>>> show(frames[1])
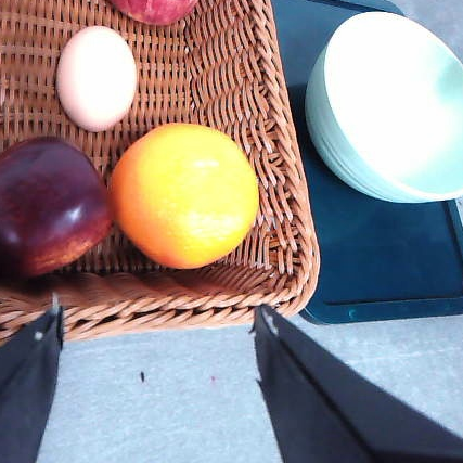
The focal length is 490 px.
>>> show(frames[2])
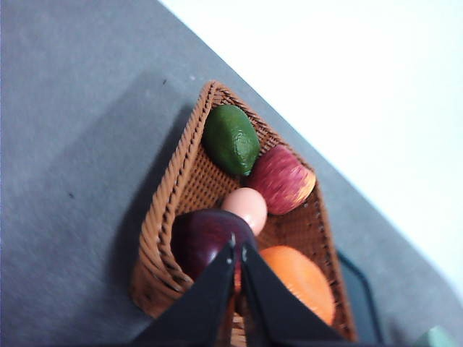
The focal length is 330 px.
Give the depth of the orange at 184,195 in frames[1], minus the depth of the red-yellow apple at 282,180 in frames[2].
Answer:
-11.6 centimeters.
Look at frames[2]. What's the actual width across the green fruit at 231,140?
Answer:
5.8 centimeters.
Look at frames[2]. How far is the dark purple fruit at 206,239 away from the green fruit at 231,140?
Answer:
16.9 centimeters.
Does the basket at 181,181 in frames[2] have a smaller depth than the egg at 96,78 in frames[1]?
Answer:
Yes.
